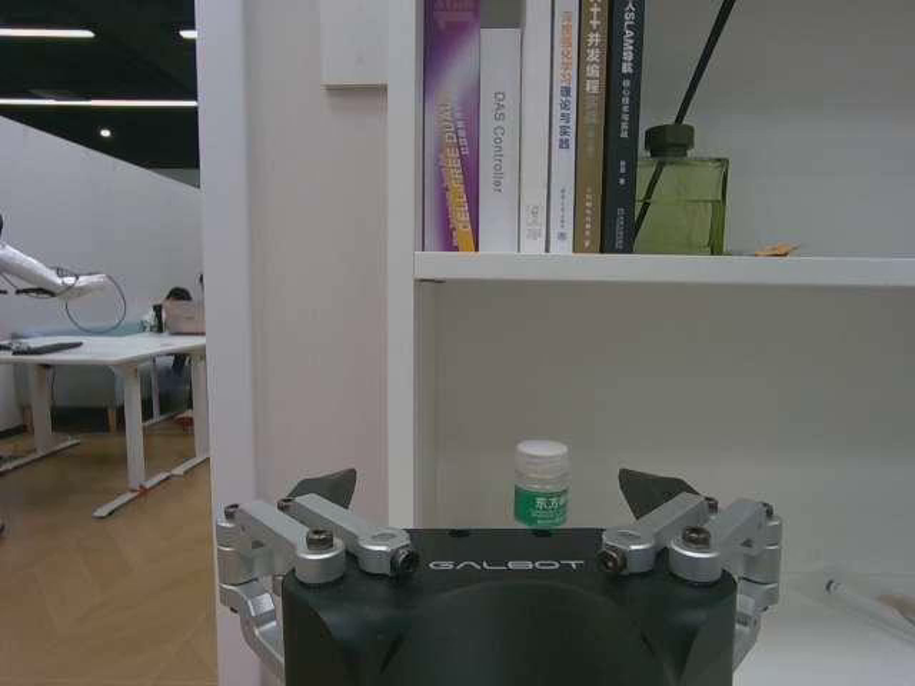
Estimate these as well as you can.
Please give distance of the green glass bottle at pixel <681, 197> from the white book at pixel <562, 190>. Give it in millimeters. 126 millimetres
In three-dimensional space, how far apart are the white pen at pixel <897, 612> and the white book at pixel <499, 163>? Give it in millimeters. 572 millimetres
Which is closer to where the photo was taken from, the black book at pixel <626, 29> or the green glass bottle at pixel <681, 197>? The black book
